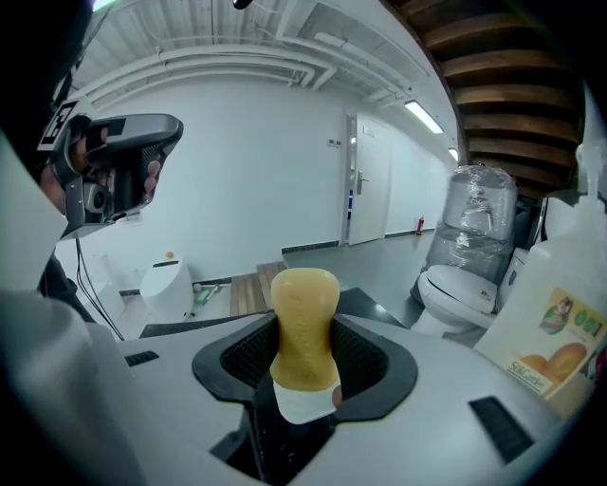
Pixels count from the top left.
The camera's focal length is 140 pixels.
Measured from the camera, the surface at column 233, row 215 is 152.8 cm away.
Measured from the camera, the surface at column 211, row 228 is 147.5 cm away.
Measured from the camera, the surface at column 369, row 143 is 173.8 cm away.
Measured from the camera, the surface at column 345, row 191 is 192.3 cm away.
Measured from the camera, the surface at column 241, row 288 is 156.5 cm away.
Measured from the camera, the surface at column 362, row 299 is 32.0 cm away.
